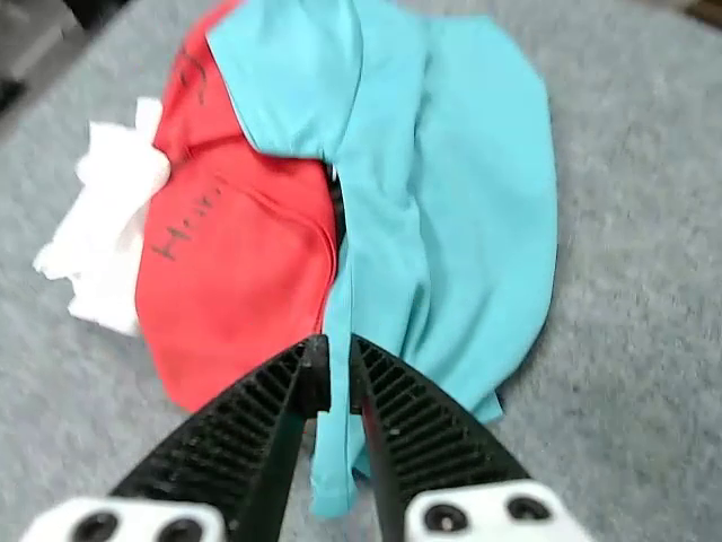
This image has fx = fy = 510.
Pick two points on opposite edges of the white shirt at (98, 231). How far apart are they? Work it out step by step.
Real size ≈ 13.4 cm
Edges: (81, 319), (119, 125)
Size in the image = √((119 − 81)² + (319 − 125)²) = 198 px
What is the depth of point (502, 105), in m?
0.312
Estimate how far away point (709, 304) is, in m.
0.287
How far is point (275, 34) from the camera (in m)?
0.306
